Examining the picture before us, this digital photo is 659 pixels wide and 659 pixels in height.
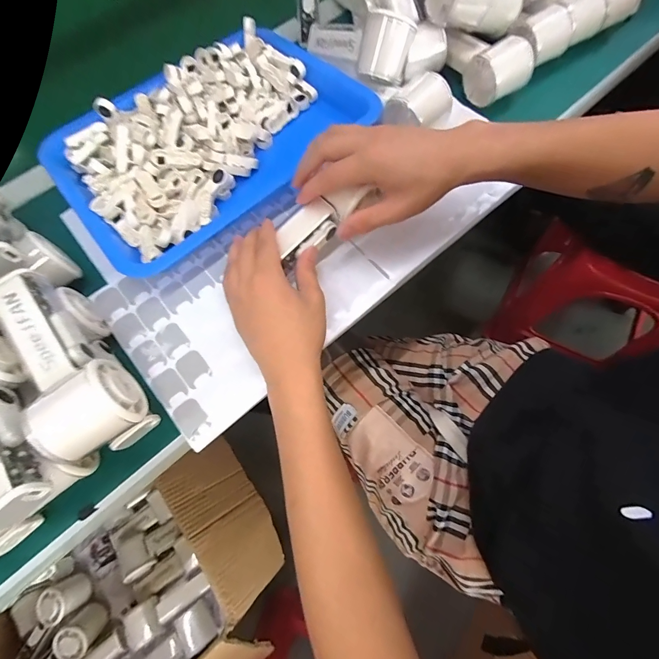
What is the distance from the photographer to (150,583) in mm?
606

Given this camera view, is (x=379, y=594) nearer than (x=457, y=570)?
Yes

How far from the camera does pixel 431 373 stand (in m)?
0.488

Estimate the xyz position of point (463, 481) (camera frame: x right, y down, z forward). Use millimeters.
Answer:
(160, 182, 406)

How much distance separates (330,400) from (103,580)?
599mm

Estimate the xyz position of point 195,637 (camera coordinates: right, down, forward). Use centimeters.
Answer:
(-20.9, 48.3, 53.3)

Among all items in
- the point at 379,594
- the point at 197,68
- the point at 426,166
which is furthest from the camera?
the point at 197,68

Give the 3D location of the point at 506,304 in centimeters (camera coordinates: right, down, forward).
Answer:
(50.8, -7.1, 97.5)

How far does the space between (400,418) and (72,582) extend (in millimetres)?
698

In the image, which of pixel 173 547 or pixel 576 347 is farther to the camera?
pixel 576 347

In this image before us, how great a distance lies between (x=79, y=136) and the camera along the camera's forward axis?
1.257ft

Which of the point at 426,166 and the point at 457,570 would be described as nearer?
the point at 426,166

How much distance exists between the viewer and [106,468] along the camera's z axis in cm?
29.1

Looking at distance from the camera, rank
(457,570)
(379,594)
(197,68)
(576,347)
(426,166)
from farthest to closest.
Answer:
1. (576,347)
2. (197,68)
3. (457,570)
4. (426,166)
5. (379,594)

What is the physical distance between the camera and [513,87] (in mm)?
413

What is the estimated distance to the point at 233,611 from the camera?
524mm

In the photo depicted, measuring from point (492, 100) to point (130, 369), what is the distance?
1.667 feet

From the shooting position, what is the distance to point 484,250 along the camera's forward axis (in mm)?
1231

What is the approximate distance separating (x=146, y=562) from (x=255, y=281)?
0.634 metres

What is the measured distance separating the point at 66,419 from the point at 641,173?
1.588ft

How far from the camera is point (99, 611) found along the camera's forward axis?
60.5 cm

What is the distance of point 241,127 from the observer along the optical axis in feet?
1.274

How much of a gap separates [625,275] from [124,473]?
0.891 metres
